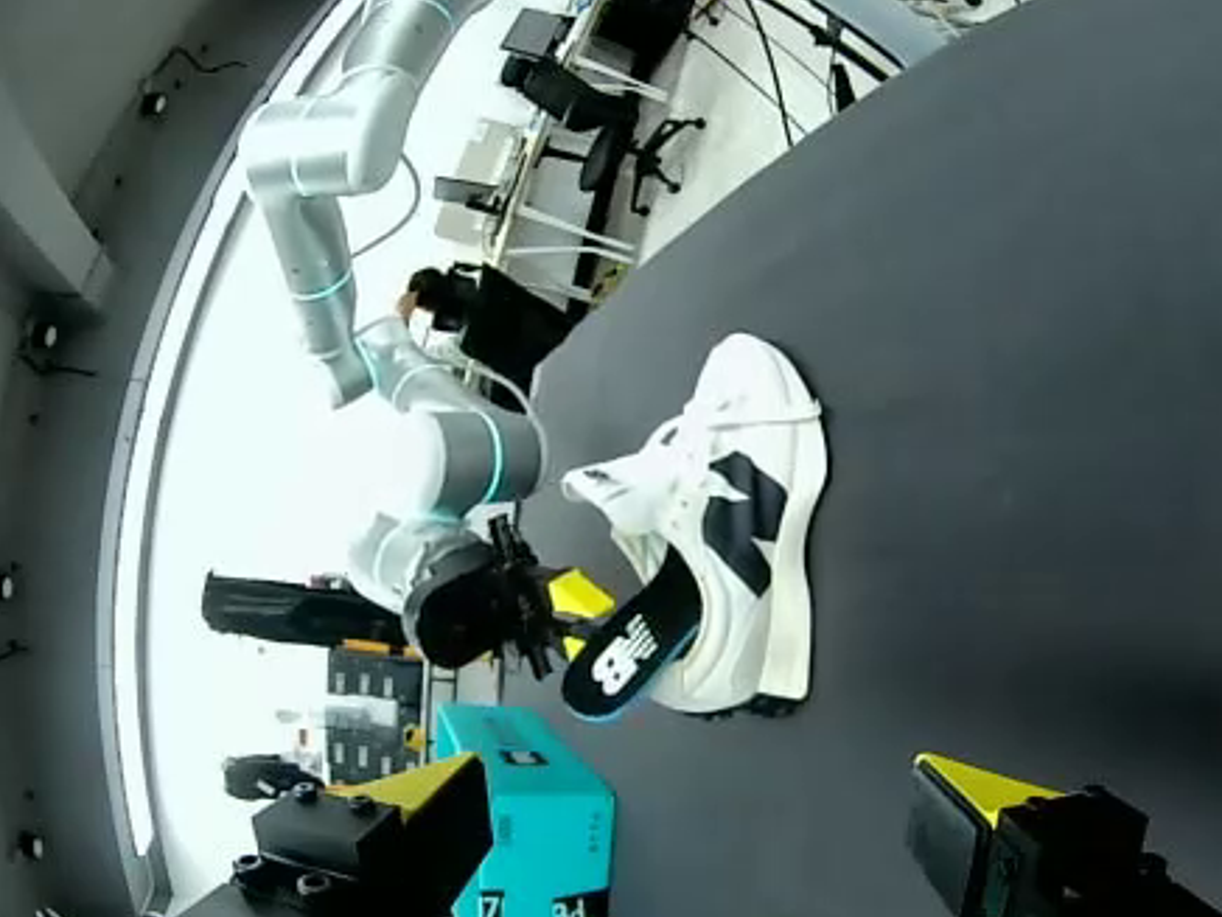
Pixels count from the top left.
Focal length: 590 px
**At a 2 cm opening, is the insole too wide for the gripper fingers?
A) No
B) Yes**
B)

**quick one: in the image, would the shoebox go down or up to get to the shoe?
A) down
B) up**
B)

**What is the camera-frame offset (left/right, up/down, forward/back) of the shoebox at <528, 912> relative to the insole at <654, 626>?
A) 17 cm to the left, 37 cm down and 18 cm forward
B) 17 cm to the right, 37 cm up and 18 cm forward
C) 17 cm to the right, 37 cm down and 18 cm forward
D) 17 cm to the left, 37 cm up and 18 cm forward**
A)

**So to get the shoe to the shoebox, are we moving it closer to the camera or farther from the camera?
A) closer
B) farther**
B)

